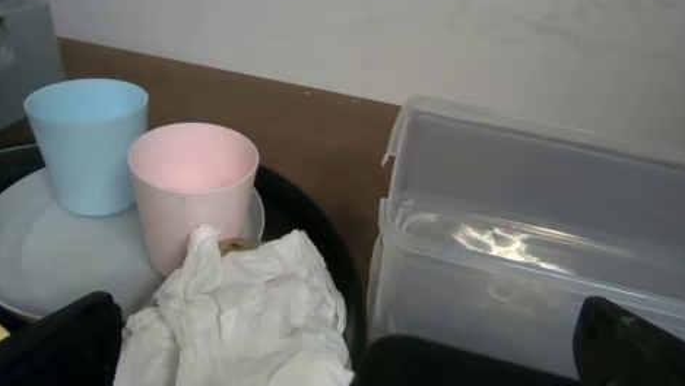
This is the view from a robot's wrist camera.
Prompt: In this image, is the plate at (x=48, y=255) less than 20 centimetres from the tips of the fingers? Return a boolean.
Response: False

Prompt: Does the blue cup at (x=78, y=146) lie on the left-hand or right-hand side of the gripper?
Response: Left

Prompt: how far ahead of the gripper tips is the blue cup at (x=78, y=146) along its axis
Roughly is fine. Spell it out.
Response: Twenty-one centimetres

